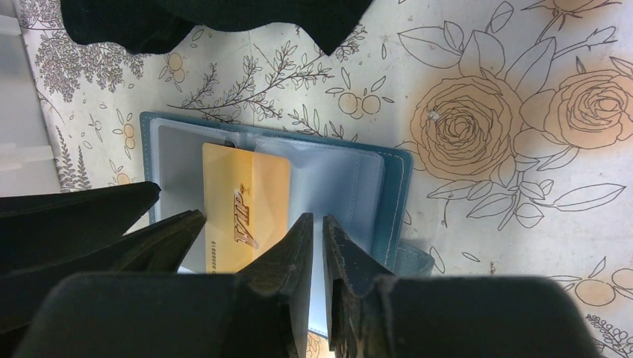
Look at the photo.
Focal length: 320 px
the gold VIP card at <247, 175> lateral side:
left
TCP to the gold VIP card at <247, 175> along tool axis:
0.022 m
